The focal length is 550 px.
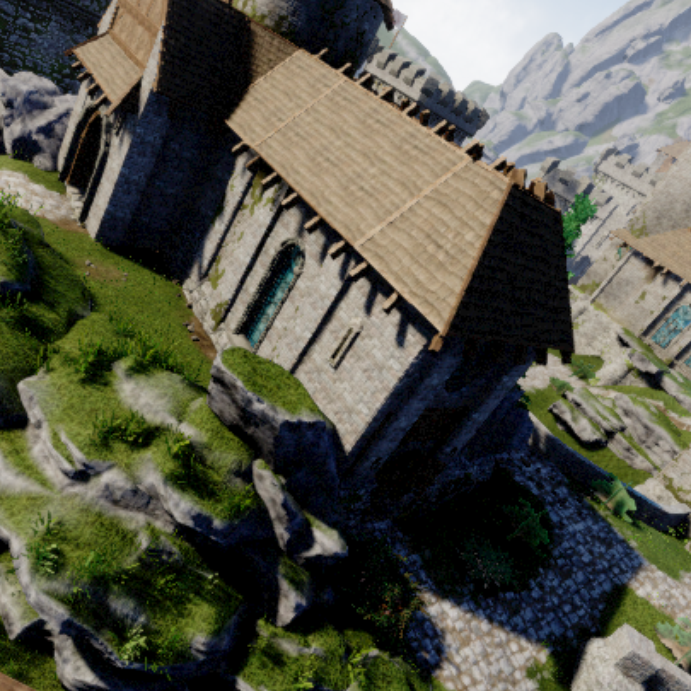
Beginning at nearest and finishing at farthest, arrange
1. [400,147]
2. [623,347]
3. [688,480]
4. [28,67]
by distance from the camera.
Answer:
1. [400,147]
2. [688,480]
3. [28,67]
4. [623,347]

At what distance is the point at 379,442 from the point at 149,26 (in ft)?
50.0

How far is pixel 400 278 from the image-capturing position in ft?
42.4

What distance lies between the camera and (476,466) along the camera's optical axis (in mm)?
19979

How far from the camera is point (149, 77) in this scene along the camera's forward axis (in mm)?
17012

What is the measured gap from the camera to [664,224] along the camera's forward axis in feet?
156

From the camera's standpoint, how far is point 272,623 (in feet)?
41.4

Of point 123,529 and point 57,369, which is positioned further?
point 57,369

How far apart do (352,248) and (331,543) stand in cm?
731

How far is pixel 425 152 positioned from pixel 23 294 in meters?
11.2

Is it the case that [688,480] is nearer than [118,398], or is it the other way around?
[118,398]

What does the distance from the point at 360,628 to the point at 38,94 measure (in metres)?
24.2

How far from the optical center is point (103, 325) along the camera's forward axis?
14813 millimetres

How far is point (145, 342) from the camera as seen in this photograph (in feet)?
48.3

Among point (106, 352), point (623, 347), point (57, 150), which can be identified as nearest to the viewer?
point (106, 352)

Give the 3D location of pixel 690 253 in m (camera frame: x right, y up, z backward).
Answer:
(27.29, 7.44, -44.02)

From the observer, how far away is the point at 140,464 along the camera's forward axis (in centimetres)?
1157

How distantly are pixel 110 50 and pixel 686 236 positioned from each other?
146ft

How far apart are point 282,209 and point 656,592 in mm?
19078

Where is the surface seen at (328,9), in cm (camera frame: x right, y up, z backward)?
(-63, 1202, -1887)

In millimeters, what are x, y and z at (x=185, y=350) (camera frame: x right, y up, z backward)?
(-5031, -122, -16895)

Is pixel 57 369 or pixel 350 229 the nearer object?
pixel 57 369

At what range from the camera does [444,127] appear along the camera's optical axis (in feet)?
49.7
